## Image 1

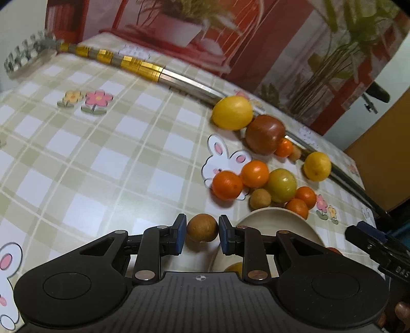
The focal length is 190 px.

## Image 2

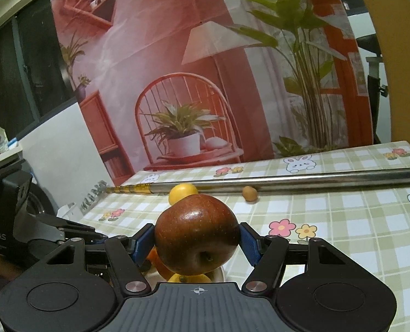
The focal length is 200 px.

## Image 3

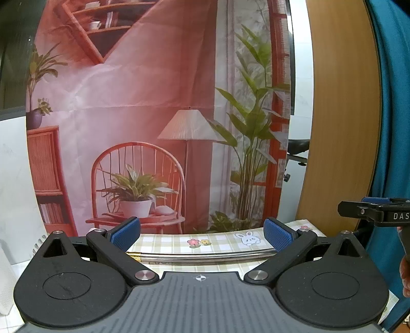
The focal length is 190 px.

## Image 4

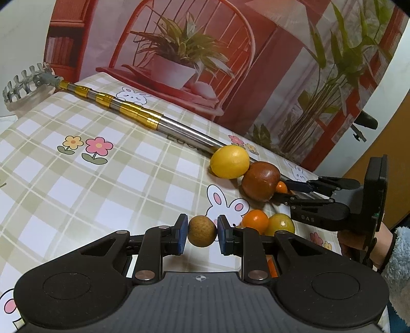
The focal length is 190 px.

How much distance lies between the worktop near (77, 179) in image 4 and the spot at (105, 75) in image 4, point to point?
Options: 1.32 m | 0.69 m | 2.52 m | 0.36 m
0.36 m
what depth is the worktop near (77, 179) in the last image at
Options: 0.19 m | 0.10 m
0.19 m
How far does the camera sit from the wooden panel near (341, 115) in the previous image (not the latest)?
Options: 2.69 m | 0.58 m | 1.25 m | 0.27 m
0.58 m
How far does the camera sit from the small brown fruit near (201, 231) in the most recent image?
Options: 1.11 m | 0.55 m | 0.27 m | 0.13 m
0.13 m
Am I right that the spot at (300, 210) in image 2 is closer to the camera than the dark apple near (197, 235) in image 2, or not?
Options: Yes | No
No
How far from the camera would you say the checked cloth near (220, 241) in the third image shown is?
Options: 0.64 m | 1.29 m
0.64 m
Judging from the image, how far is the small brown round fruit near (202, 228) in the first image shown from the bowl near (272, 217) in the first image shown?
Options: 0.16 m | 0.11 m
0.11 m
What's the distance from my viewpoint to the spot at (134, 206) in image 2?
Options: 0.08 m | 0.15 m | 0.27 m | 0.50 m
0.50 m
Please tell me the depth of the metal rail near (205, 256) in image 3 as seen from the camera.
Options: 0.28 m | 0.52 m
0.52 m
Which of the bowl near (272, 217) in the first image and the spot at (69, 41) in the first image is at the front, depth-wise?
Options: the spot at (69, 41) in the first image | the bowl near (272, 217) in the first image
the bowl near (272, 217) in the first image
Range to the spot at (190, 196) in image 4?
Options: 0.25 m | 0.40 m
0.25 m
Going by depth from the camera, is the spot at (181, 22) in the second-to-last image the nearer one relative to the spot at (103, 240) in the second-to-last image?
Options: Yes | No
No
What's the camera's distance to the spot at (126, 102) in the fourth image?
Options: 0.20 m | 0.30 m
0.30 m
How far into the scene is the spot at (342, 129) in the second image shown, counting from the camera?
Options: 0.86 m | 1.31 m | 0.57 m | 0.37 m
0.57 m
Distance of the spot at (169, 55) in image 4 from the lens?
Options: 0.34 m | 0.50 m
0.50 m
